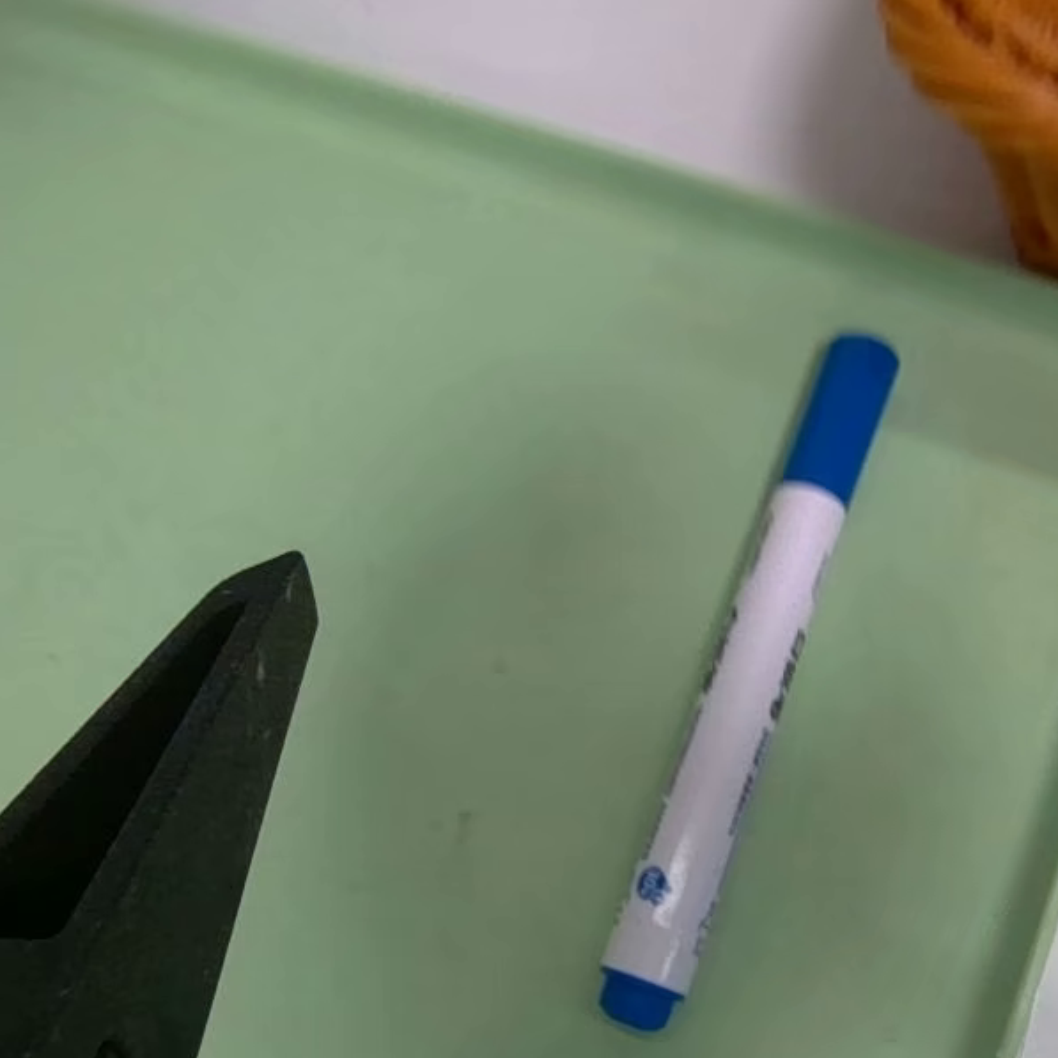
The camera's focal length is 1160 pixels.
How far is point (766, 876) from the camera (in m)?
0.228
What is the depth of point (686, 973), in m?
0.210
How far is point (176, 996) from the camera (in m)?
0.090
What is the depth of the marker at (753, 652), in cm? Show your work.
True span ~ 15.2 cm
Endpoints: (629, 1024), (860, 336)
Apparent span = sqrt((860 - 629)**2 + (1024 - 336)**2) = 726 px
Depth = focal length * true span / apparent span = 1160 * 15.2 / 726 = 24.3 cm
